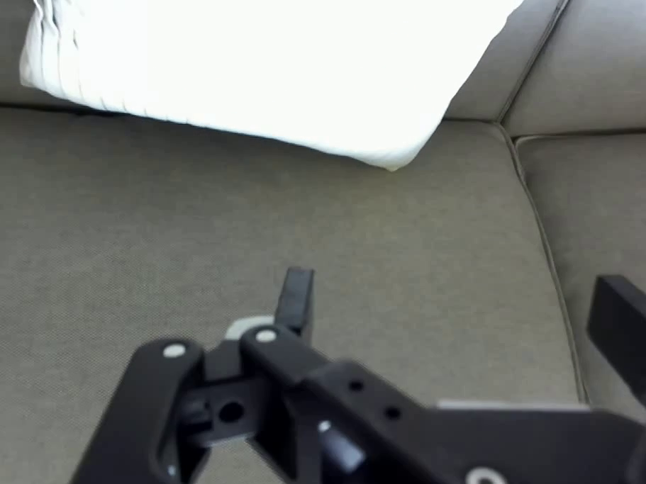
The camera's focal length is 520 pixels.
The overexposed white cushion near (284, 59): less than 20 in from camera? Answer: yes
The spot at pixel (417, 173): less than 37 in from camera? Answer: yes
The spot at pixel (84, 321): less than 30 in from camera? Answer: yes
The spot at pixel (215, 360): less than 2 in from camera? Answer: no
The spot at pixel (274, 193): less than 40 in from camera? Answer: yes
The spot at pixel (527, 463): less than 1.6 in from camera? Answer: no
